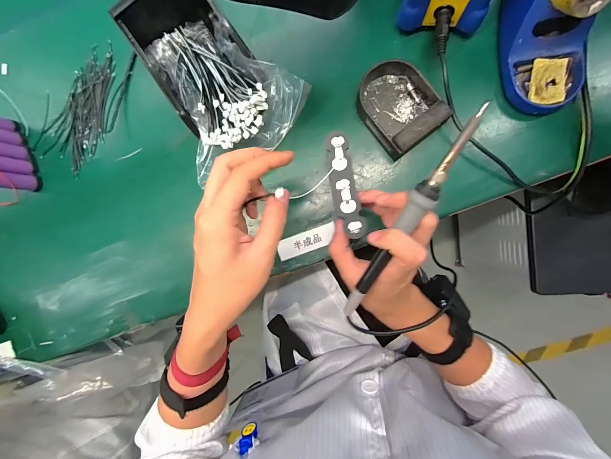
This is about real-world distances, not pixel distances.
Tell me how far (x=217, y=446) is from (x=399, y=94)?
18.20 inches

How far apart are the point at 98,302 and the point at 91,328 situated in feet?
0.141

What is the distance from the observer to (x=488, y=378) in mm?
341

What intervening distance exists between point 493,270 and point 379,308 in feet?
4.725

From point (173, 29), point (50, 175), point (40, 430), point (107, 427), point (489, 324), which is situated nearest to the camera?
point (173, 29)

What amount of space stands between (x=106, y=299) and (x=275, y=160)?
354mm

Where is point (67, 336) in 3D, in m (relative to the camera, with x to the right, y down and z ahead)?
(-0.350, 0.157, 0.424)

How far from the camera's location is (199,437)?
31.6 cm

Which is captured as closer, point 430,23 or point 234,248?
point 234,248

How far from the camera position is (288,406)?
36.8cm

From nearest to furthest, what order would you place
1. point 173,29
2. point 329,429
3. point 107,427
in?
point 329,429 → point 173,29 → point 107,427

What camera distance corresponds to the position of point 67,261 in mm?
419

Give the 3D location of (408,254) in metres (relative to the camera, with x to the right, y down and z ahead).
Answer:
(0.080, 0.020, 0.224)

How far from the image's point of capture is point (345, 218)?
291 mm

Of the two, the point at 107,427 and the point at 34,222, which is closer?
the point at 34,222

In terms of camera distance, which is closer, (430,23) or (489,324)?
(430,23)

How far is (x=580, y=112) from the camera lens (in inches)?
12.93

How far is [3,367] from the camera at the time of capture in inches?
16.31

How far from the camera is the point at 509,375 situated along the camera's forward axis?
0.344 metres

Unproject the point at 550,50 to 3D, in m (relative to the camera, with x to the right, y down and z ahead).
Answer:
(0.274, -0.199, 0.322)

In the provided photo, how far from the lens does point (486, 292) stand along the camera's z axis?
150.8 centimetres

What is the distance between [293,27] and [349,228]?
28.3cm

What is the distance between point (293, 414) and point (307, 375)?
2.73 inches
